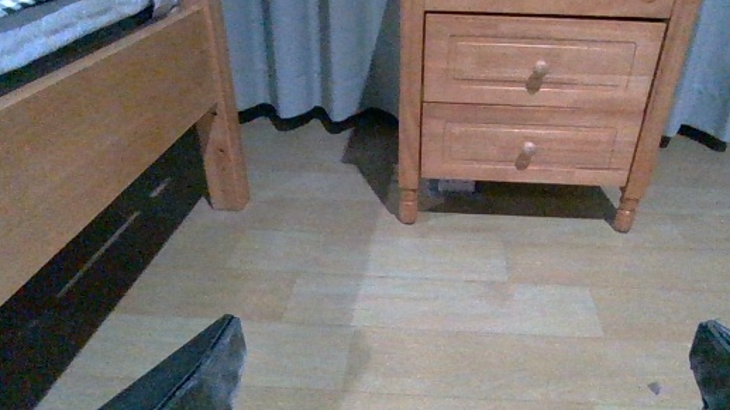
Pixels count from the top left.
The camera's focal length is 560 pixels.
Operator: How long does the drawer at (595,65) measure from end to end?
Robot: around 35.9 centimeters
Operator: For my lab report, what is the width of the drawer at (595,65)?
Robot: Something like 13.1 centimeters.
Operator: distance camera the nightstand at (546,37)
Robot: About 85.9 centimeters from the camera.
